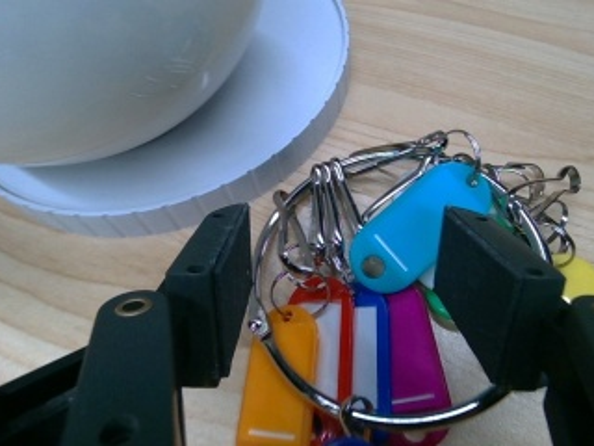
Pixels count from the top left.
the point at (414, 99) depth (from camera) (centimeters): 16.5
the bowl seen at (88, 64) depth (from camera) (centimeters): 8.9
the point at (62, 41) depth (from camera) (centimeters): 8.3
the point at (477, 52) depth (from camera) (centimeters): 17.4
